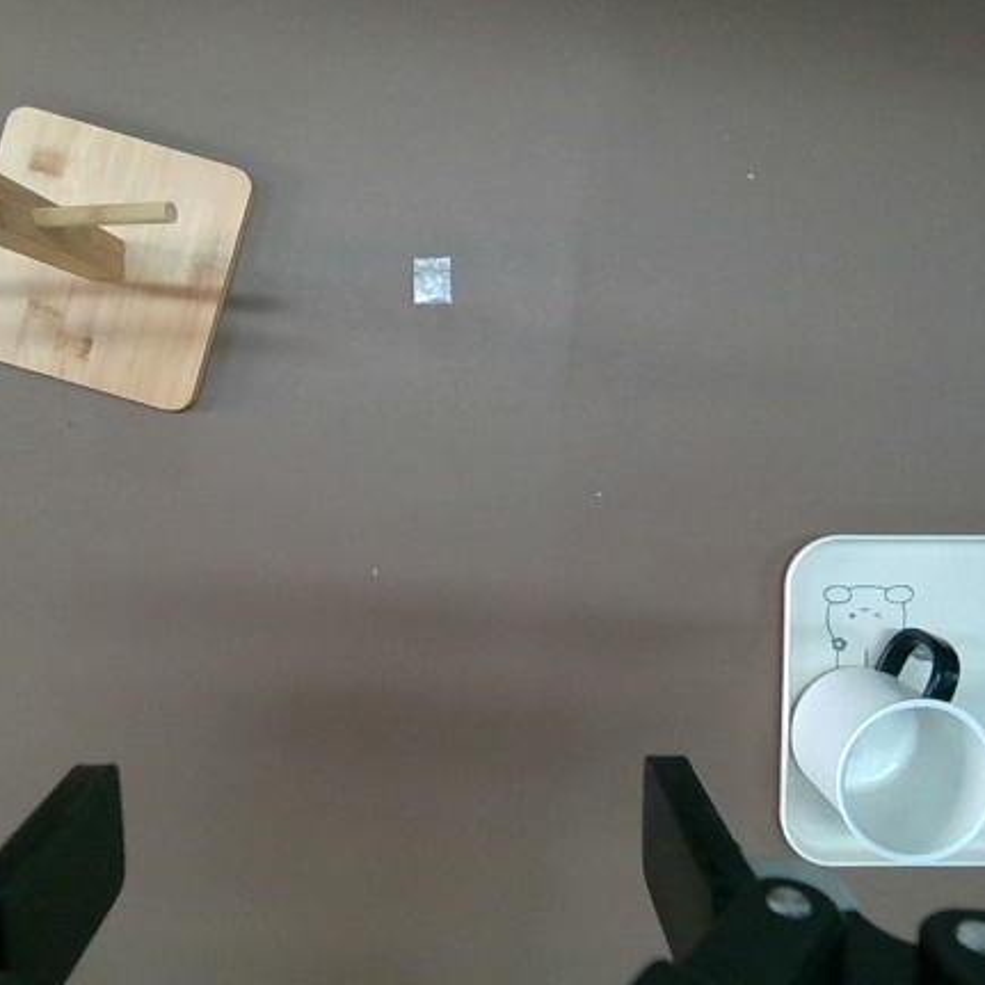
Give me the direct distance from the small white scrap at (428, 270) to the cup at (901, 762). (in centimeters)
44.9
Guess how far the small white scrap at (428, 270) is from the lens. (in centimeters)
57.0
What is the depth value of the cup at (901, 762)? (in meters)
0.582
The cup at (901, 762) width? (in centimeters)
9.4
